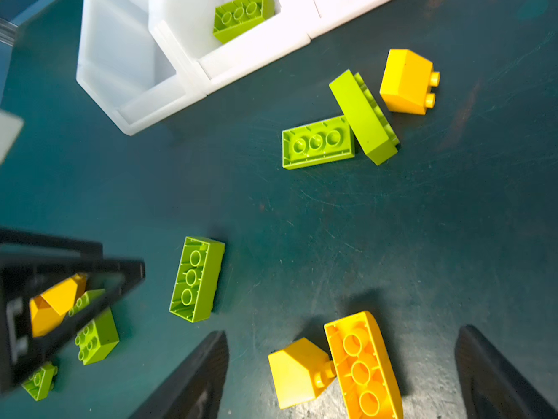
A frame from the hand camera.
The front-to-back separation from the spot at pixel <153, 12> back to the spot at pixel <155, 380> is 4.6 centimetres.
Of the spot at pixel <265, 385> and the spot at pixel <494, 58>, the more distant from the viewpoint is the spot at pixel <265, 385>.
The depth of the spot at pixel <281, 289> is 24.9 centimetres.
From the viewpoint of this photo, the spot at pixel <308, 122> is 25.7 centimetres away.
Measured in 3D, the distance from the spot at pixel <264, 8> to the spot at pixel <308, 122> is 12.0 centimetres.
